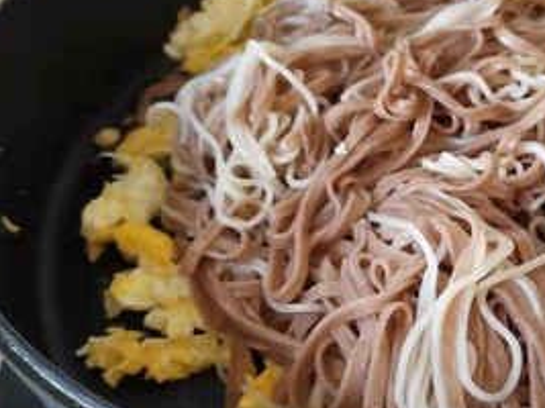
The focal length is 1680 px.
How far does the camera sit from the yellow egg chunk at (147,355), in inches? 22.6 inches, roughly.
